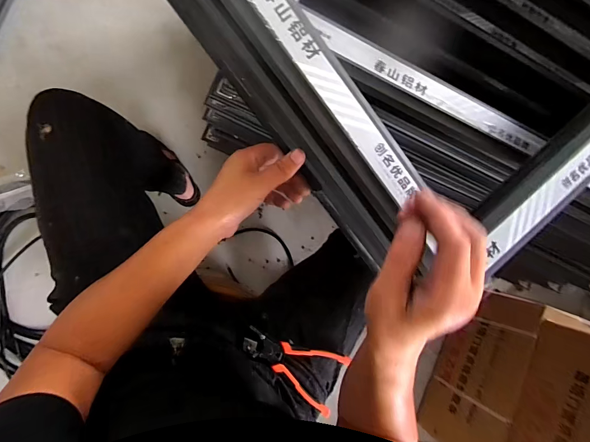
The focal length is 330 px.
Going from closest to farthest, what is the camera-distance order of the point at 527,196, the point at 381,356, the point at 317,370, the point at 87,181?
the point at 381,356 → the point at 527,196 → the point at 87,181 → the point at 317,370

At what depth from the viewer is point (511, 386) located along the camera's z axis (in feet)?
3.072

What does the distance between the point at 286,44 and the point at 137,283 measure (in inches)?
10.26

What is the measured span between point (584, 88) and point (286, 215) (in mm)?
738

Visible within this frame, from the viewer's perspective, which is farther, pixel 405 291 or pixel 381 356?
pixel 381 356

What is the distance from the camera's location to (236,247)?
972mm

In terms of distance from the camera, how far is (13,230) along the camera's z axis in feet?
2.635

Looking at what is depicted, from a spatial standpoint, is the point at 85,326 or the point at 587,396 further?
the point at 587,396

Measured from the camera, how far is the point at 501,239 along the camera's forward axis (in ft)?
1.139

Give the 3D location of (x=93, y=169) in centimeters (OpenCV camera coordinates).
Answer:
(-28.3, -7.2, 43.8)

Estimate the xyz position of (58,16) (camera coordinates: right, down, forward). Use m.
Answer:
(-0.630, -0.545, 0.822)

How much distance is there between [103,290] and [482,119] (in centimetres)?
47.3

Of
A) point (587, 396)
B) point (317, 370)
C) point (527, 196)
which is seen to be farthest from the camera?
point (587, 396)

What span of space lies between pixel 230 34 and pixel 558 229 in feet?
1.952

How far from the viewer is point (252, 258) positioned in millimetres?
981

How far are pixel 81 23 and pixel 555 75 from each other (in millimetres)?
1206

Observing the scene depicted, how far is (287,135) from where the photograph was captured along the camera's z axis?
35.2 centimetres

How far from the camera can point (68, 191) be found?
0.427m

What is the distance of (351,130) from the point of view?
1.000ft

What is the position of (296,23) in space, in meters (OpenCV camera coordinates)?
(0.000, -0.171, 0.291)

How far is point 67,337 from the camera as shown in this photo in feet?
1.001

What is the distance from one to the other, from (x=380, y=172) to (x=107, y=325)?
0.295m

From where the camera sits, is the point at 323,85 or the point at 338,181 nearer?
the point at 323,85
